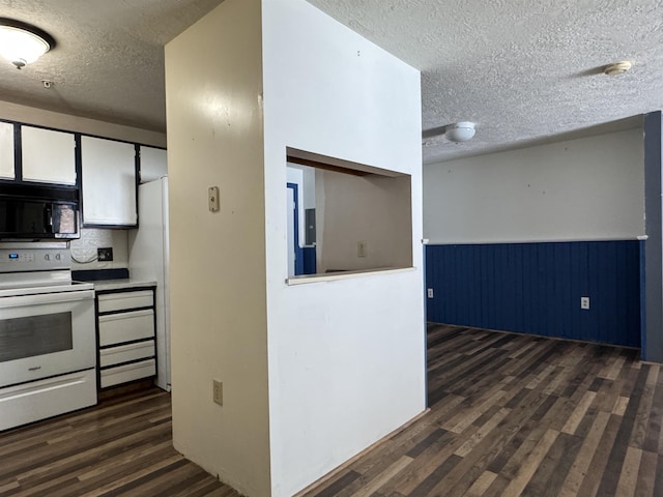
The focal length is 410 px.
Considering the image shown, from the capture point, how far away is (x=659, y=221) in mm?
3527

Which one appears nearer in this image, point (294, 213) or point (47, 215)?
point (47, 215)

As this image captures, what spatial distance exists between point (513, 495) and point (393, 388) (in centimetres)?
78

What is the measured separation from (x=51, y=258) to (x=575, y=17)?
3.73 meters

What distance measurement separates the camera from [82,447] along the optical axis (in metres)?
2.27

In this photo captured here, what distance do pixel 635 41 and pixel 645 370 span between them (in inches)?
102

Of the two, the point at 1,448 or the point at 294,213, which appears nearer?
the point at 1,448

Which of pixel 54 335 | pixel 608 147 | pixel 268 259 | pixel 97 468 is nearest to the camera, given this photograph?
pixel 268 259

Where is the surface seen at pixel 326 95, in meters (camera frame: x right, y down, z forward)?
(-0.02, -0.73, 1.94)

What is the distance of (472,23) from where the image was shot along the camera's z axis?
2012 millimetres

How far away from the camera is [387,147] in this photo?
233 cm

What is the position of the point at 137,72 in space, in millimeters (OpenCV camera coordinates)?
(-1192, -1078, 2496)

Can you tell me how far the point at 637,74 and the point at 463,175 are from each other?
2.59m

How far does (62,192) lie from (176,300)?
5.13 ft

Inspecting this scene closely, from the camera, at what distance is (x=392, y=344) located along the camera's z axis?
2352 millimetres

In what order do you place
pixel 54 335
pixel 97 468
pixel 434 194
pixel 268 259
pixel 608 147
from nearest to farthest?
pixel 268 259 → pixel 97 468 → pixel 54 335 → pixel 608 147 → pixel 434 194

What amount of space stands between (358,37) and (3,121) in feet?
8.06

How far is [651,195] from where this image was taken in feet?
11.7

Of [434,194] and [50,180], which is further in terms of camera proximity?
[434,194]

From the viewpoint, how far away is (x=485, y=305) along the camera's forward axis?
499cm

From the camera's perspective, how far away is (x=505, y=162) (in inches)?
192

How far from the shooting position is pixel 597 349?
4.03 meters

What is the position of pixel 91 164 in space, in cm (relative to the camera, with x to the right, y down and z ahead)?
(-187, -66, 317)
